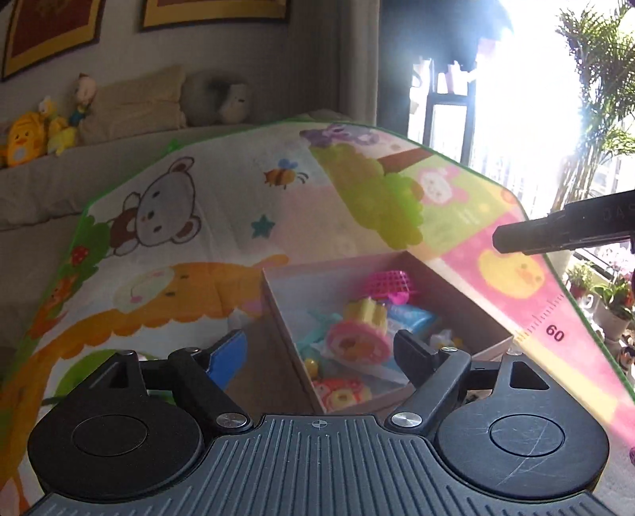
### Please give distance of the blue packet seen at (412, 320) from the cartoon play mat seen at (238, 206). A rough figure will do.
16 in

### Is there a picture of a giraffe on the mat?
Yes, the mat has an orange giraffe printed on it.

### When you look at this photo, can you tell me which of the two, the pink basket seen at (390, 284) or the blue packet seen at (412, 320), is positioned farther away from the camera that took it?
the pink basket

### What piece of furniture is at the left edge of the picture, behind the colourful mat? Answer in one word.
Sofa

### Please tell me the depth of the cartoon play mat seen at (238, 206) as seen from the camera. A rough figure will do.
22 in

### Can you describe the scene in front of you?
My dark gripper is in front of an open box holding colourful plastic toys, with a cartoon-patterned mat spread behind and around it. Further back there is a light-coloured couch with cushions and soft toys, and framed pictures hang on the wall above it. On the right, bright light comes through a window area with green plants.

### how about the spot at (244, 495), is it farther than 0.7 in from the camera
yes

